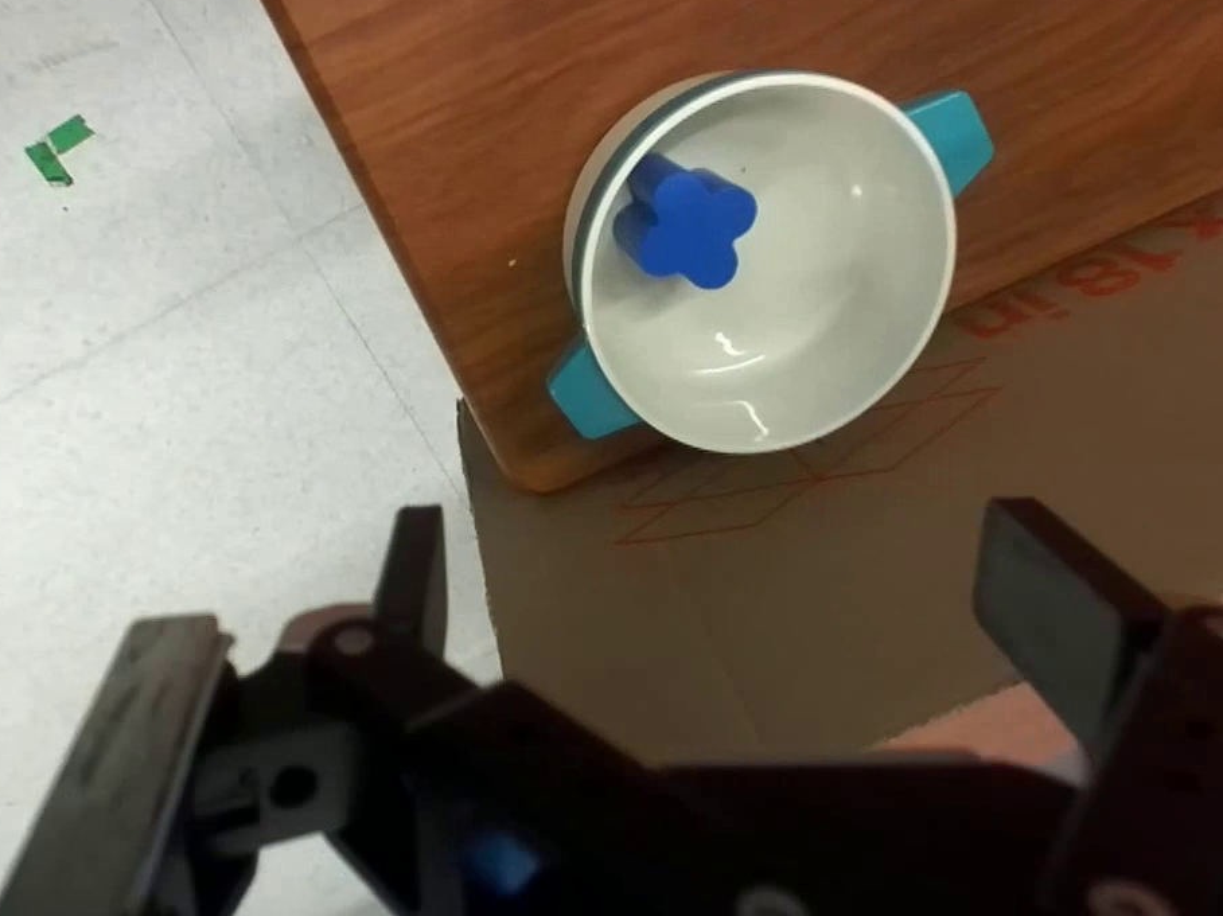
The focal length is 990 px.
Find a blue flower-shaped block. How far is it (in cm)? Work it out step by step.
Location: (680, 227)
Endpoints: (664, 276), (702, 170)
Span in pixels = sqrt((702 - 664)**2 + (276 - 170)**2) = 113 px
Physical span ~ 3.8 cm
Depth = focal length * physical span / span in pixels = 990 * 3.8 / 113 = 33.3 cm
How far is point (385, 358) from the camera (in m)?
1.174
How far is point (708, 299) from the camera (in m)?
0.372
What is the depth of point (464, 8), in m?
0.338
